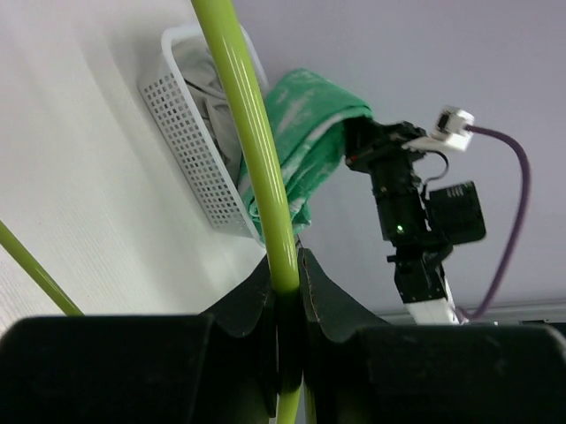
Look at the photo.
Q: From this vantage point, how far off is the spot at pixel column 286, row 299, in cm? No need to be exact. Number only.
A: 10
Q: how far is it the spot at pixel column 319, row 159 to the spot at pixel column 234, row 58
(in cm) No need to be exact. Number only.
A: 48
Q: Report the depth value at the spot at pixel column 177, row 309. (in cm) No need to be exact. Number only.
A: 50
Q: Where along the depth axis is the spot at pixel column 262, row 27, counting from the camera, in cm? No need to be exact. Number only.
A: 73
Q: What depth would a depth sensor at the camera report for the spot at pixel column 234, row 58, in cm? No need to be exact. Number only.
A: 7
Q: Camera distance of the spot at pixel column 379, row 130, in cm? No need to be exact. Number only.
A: 47
